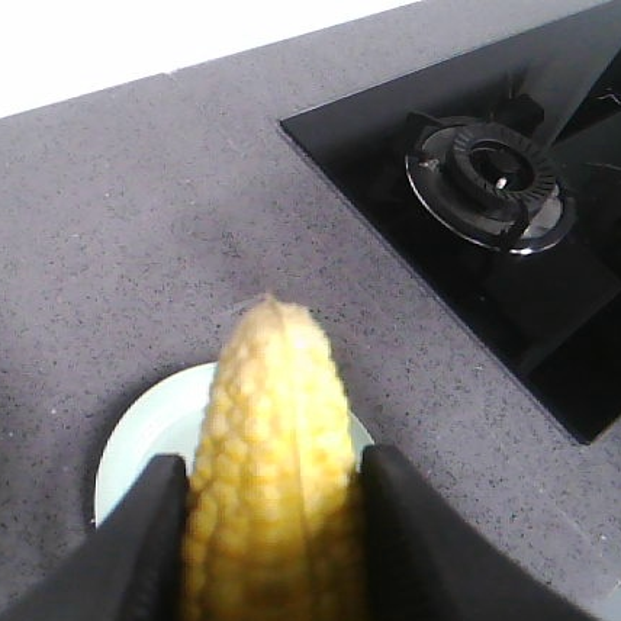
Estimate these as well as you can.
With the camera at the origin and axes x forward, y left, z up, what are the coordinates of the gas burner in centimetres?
(66.0, -19.4, 12.7)
